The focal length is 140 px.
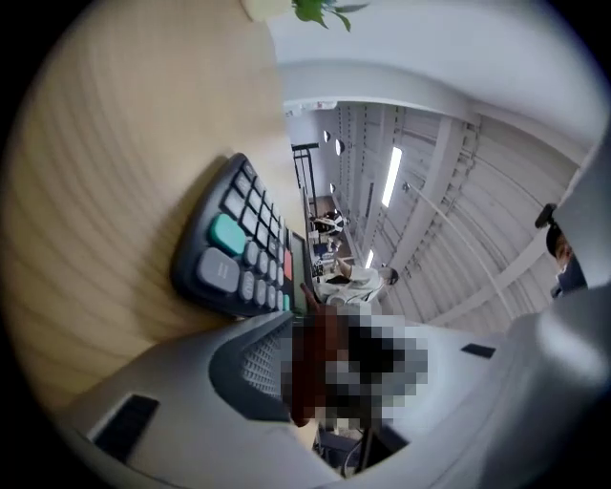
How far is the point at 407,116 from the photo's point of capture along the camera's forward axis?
7.078 feet

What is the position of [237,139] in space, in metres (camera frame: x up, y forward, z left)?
(0.105, 0.123, 0.084)

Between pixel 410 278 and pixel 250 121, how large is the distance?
3.73m

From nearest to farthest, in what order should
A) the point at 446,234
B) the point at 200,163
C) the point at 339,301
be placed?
the point at 200,163, the point at 339,301, the point at 446,234

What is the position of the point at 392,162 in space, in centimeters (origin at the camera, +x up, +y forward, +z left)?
(143.7, 234.9, -142.4)

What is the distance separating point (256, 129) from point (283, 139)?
306mm

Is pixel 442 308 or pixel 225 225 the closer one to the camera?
pixel 225 225

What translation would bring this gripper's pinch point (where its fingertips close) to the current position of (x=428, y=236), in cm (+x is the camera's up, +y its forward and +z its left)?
(10.8, 227.2, -213.1)

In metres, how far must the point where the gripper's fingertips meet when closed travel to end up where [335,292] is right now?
1.29

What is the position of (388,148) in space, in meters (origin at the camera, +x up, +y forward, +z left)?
(2.245, 3.017, -1.756)

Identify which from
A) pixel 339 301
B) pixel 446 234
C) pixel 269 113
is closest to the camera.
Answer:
pixel 269 113

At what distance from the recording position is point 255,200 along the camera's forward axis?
0.11 m

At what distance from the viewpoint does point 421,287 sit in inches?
101.68

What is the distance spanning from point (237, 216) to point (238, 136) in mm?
105

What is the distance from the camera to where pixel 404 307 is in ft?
10.23

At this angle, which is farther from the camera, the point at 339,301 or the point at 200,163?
the point at 339,301

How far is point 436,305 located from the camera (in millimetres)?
2122

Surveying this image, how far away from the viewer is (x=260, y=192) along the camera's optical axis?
0.380 feet

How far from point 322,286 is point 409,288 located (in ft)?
9.18

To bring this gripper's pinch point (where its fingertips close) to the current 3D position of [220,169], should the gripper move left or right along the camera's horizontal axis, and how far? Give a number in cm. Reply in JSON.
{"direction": "left", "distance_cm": 8.1}

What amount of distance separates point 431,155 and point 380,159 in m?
1.51

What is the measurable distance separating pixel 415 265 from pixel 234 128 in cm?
354.0

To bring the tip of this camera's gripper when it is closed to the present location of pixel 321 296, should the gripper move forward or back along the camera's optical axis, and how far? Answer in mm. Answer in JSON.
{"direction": "forward", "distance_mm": 1187}

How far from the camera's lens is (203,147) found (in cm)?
7.5

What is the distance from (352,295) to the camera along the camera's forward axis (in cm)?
129.9

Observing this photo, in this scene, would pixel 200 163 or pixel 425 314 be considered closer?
pixel 200 163

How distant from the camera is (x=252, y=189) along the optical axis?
0.363ft
